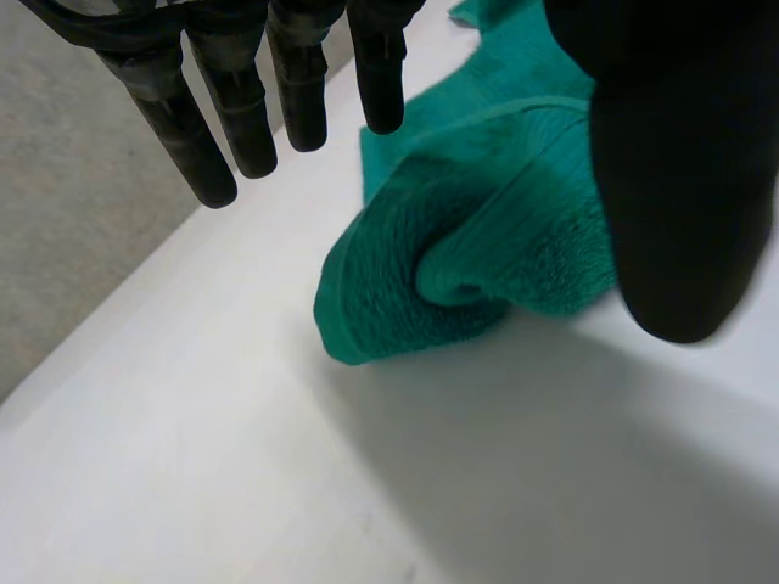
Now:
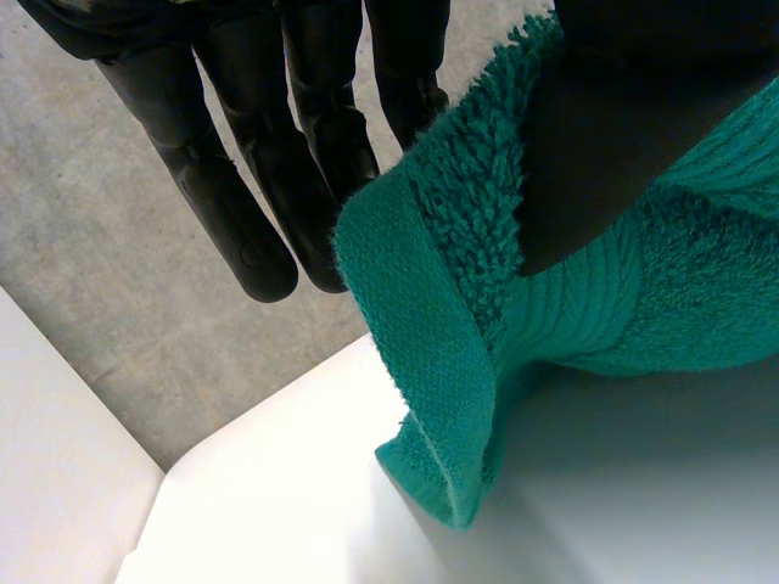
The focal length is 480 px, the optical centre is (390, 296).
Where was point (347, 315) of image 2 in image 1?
[139, 222]
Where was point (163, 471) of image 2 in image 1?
out of view
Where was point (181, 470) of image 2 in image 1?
[3, 413]
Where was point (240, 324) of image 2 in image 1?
[18, 255]
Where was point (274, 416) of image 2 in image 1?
[85, 336]
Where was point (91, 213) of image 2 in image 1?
out of view
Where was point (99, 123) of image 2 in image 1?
out of view
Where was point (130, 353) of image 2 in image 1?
out of view
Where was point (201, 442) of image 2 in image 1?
[21, 383]
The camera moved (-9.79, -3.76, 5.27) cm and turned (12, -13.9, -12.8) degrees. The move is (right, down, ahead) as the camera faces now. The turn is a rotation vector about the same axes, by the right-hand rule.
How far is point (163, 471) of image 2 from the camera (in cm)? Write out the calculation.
Match in image 1: out of view, so can't triangulate
Depth by eye ≈ 62.7 cm
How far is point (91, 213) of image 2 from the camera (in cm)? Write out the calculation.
Match in image 1: out of view, so can't triangulate
Depth by eye ≈ 53.4 cm
